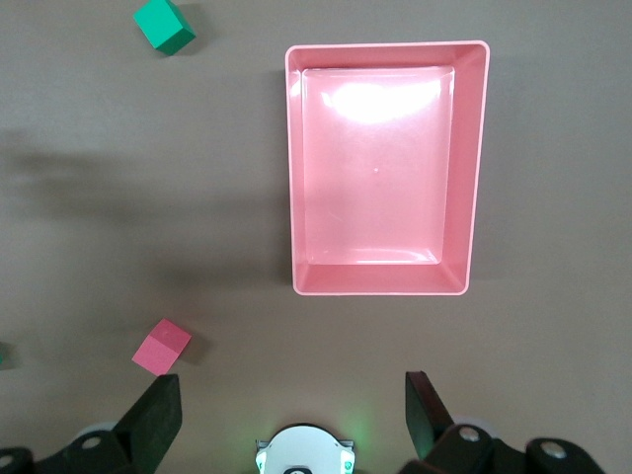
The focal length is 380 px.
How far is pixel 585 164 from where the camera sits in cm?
56.3

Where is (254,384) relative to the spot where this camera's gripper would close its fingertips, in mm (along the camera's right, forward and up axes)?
(-107, 536, -209)

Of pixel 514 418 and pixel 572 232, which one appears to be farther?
pixel 514 418

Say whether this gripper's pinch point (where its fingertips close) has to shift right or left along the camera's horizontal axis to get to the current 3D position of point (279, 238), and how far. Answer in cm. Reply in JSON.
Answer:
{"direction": "left", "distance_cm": 5.1}

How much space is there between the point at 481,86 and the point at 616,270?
39.3 centimetres

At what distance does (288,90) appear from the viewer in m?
0.466

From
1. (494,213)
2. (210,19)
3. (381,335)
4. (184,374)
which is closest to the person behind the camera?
(210,19)

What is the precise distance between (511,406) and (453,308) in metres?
0.229

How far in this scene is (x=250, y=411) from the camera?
2.355 ft

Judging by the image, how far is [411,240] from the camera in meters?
0.609

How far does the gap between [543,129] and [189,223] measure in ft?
1.835

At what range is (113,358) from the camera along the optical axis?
70.0 centimetres

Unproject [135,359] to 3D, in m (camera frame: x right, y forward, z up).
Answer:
(-0.301, 0.625, -0.200)

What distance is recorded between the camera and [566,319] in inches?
24.97

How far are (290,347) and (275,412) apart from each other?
0.145 metres

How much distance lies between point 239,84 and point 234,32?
70mm

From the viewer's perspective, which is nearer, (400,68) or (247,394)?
(400,68)

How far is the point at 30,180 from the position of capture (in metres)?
0.612

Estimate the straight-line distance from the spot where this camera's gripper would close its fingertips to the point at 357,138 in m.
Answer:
0.461

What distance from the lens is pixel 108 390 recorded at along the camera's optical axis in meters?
0.721

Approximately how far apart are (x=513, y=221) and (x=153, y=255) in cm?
58.6

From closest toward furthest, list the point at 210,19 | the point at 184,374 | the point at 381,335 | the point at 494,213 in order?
the point at 210,19 < the point at 494,213 < the point at 381,335 < the point at 184,374

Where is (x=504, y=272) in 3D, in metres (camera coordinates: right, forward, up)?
(0.301, 0.617, -0.054)

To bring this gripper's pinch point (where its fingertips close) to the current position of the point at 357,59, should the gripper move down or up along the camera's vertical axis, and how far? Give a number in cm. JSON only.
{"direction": "up", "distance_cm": 29.7}

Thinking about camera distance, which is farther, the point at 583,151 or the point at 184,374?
the point at 184,374

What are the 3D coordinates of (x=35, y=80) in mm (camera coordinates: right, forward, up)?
(-425, 568, 237)

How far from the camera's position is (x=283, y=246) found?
2.044ft
